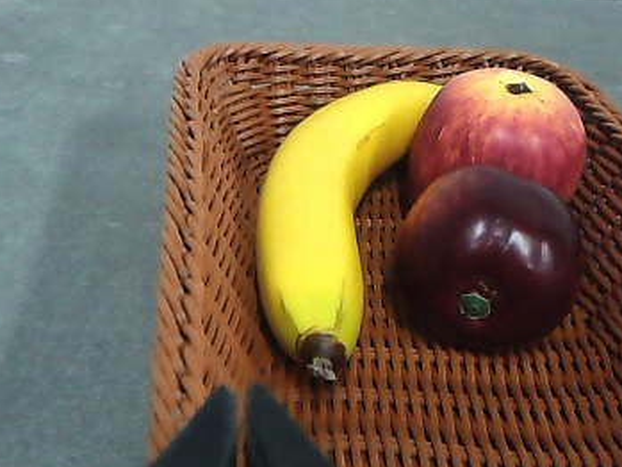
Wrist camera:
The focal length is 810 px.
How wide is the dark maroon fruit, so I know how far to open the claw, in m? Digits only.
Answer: 0.061
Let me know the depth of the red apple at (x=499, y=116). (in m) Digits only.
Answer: 0.316
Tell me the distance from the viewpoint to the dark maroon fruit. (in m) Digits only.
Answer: 0.270
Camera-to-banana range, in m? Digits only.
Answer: 0.319
